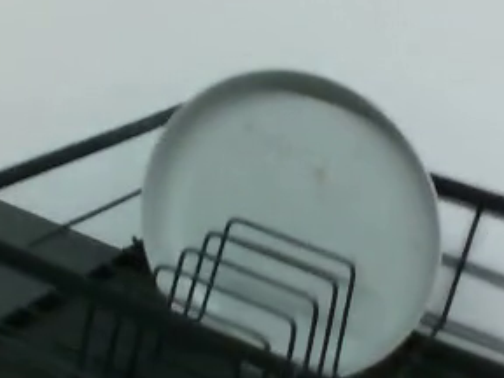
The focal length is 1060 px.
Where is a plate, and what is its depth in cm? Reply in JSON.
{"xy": [291, 226], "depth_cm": 64.3}
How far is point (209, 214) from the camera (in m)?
0.664
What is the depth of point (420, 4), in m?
0.673
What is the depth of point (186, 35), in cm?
74.8
